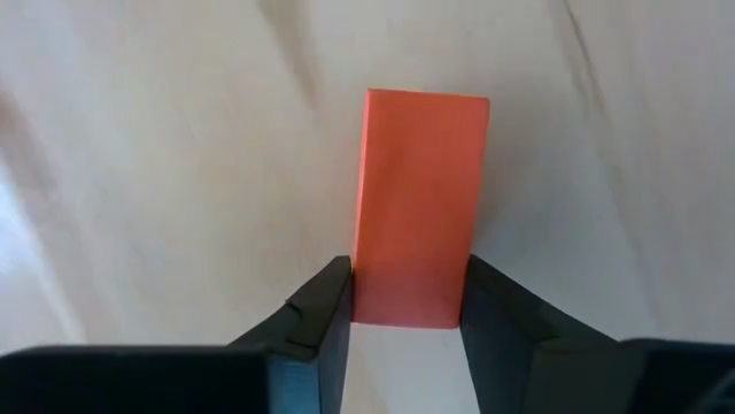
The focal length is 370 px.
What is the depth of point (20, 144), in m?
0.13
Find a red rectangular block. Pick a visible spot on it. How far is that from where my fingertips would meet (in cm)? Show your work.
Where the fingertips would meet: pixel (404, 275), depth ≈ 11.0 cm
Red rectangular block: pixel (425, 131), depth ≈ 8.6 cm
Forward = object depth - fingertip depth = 8.6 - 11.0 = -2.4 cm
Right of the fingertips ≈ 0.3 cm
Down from the fingertips ≈ -3.7 cm
Distance = √(forward² + right² + down²) = √((-2.4)² + 0.3² + (-3.7)²) = 4.4 cm
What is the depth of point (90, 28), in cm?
12.0
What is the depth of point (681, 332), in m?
0.13
